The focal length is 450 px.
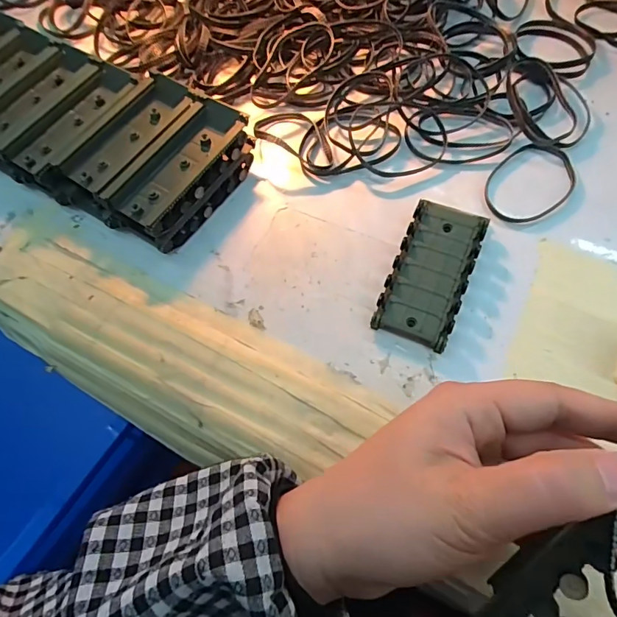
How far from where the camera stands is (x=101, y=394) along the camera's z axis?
0.861ft

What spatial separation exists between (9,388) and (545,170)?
0.83 m

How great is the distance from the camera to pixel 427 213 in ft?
0.89

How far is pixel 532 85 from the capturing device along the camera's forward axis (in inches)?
13.00

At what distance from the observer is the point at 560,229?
0.28 meters

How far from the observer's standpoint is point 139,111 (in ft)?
1.02

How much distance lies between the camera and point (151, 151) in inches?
11.66

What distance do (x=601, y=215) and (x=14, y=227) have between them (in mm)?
387

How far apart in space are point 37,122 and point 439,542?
35.2 cm

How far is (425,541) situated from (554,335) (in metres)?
0.16

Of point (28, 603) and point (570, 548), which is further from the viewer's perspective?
point (28, 603)

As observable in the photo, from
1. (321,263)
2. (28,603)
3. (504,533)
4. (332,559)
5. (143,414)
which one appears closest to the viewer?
(504,533)

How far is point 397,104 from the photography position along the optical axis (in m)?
0.30

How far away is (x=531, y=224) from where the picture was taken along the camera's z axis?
0.914ft

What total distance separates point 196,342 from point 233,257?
0.205 ft

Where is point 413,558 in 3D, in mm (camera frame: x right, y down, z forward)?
(34, 80, 143)

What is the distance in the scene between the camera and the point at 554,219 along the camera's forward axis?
0.28 metres

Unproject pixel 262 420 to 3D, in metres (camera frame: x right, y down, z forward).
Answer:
(-0.024, 0.058, 0.232)

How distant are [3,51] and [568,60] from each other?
0.44 meters

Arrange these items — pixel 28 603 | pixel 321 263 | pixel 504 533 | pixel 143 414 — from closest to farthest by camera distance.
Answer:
pixel 504 533, pixel 28 603, pixel 143 414, pixel 321 263

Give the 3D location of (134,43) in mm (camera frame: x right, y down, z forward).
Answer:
(-144, -218, 368)

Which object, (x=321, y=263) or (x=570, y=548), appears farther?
(x=321, y=263)

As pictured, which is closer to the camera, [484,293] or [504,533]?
[504,533]
